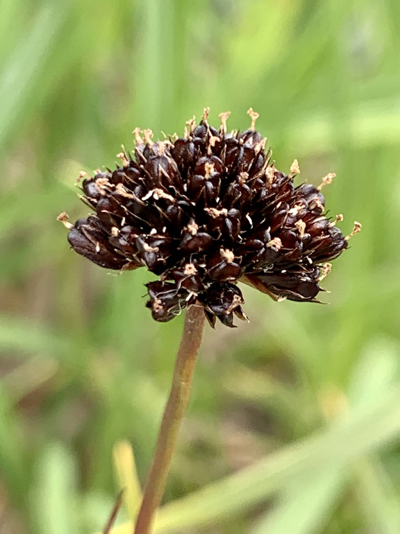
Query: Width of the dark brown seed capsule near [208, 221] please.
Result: around 14 millimeters
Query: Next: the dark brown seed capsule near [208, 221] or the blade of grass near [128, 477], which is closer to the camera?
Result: the dark brown seed capsule
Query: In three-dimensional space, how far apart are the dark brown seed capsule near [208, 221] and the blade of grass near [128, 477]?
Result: around 28 millimeters
